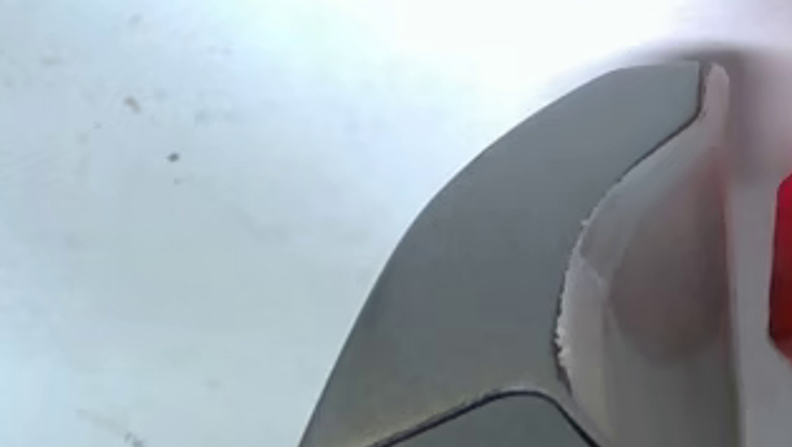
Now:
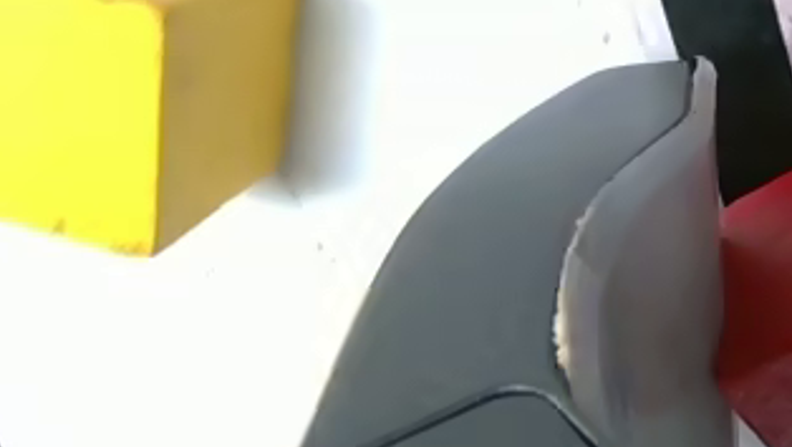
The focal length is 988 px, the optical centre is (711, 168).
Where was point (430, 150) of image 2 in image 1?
out of view
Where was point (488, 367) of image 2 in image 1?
on the gripper
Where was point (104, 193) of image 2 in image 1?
out of view
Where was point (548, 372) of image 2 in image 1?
on the gripper
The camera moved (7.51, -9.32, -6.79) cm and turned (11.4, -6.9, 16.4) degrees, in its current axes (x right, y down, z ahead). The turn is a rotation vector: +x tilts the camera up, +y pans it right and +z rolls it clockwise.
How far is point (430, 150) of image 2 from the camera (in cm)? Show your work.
Match in image 1: out of view, so can't triangulate
Estimated depth ~ 17.9 cm
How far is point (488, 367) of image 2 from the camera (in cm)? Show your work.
Match in image 1: it moves with the camera, so can't triangulate
Estimated depth ~ 7.7 cm
